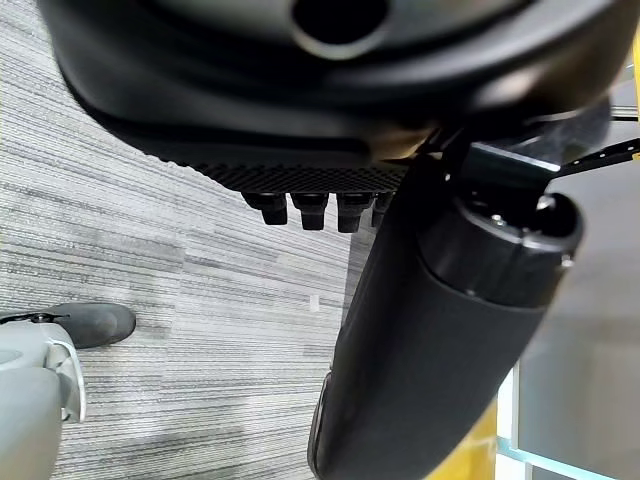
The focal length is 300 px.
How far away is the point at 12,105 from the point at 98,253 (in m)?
0.237

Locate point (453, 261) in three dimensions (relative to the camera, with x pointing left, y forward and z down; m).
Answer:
(-0.024, 0.062, 0.002)

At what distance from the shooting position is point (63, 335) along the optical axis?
28.0cm

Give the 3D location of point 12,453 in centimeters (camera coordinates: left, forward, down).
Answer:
(15.8, 14.2, 9.9)

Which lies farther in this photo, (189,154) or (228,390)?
(228,390)

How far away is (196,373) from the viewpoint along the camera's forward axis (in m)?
0.540

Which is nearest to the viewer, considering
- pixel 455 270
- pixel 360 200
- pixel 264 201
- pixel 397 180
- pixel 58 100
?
pixel 455 270

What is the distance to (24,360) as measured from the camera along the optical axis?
0.210 metres

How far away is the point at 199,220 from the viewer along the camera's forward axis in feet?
1.822

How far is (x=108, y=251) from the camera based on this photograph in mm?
473

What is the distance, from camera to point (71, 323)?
1.364 feet

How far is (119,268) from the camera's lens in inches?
18.89

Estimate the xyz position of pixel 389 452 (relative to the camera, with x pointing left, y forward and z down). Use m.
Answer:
(-0.016, 0.090, 0.060)

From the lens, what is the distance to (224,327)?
1.879 ft

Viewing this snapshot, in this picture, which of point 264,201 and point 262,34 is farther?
point 264,201

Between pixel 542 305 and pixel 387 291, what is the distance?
3.4 cm

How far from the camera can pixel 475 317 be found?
0.223ft

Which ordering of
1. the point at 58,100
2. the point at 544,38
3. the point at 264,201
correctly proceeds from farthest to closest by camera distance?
1. the point at 58,100
2. the point at 264,201
3. the point at 544,38

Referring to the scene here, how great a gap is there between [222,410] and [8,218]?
1.455ft

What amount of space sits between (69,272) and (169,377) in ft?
0.737

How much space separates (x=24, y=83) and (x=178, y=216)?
10.88 inches

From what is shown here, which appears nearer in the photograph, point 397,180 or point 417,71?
point 417,71

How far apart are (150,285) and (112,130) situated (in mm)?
519
